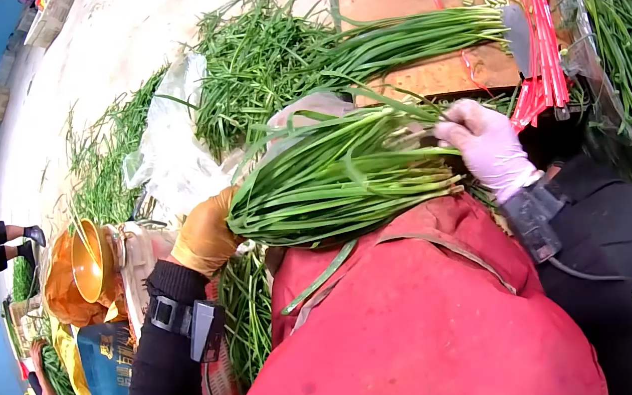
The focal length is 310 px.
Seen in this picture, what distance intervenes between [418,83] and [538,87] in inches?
9.76

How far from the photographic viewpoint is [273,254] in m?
0.42

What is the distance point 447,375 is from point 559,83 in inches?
23.45

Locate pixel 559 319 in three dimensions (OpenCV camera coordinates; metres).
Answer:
(0.170, 0.086, 0.157)

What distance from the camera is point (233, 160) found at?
2.733 ft

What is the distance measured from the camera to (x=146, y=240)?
66.6 cm

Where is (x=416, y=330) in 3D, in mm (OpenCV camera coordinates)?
(66, 90, 188)

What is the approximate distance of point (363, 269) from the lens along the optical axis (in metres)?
0.27

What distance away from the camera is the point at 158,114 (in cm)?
90.5

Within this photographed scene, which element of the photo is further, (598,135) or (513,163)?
(598,135)

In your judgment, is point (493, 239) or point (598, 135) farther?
point (598, 135)

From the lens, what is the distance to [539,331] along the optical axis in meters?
0.15

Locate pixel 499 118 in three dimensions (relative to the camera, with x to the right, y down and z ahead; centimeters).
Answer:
(18.3, -8.6, 27.0)

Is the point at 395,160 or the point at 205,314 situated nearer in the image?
the point at 205,314

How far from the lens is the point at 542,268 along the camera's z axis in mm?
253

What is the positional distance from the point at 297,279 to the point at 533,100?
528 mm

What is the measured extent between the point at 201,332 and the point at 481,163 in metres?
0.35

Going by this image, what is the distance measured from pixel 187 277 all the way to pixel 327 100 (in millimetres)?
328

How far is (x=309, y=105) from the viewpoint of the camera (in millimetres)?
460

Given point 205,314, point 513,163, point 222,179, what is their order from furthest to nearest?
point 222,179, point 205,314, point 513,163

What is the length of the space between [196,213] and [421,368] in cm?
29.3

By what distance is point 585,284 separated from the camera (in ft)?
0.73

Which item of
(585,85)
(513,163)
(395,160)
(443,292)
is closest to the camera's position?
(443,292)
